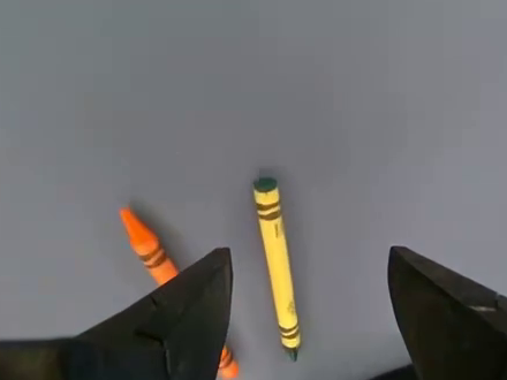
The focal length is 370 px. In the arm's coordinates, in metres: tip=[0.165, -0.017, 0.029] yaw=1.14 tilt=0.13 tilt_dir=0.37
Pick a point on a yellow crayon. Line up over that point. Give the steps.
Yellow crayon: pixel (266, 184)
Going straight down, the gripper lands at: (296, 216)
Error right in the image: about -0.011 m
Error up in the image: about 0.015 m
Image right, in the arm's axes = (cos(yaw), sin(yaw)) = (cos(1.14), sin(1.14)) = (0.418, 0.909)
Image up, in the arm's axes = (-sin(yaw), cos(yaw)) = (-0.909, 0.418)
Move = error right * image right + error up * image up = -0.011 * (0.418, 0.909) + 0.015 * (-0.909, 0.418) = (-0.018, -0.004) m
Goal = tip + move = (0.165, -0.017) + (-0.018, -0.004) = (0.147, -0.021) m
Length of the move = sqrt((-0.018)^2 + (-0.004)^2) = 0.018 m
Lined up already (within 0.02 m)? 0.018 < 0.02, so yes
